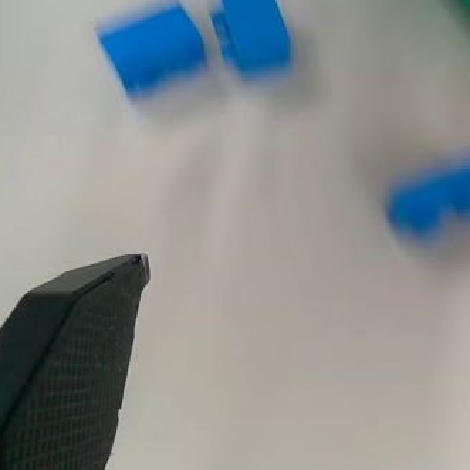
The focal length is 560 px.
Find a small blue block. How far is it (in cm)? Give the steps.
Pixel: (155, 47)
Edge pixels: (114, 65), (196, 27)
Span in pixels = √((196 - 114)² + (65 - 27)²) = 90 px
Actual span ≈ 3.2 cm
Distance = focal length · actual span / span in pixels = 560 · 3.2 / 90 = 19.9 cm
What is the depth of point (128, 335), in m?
0.094
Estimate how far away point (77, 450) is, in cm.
7.0
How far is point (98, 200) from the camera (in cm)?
19.6
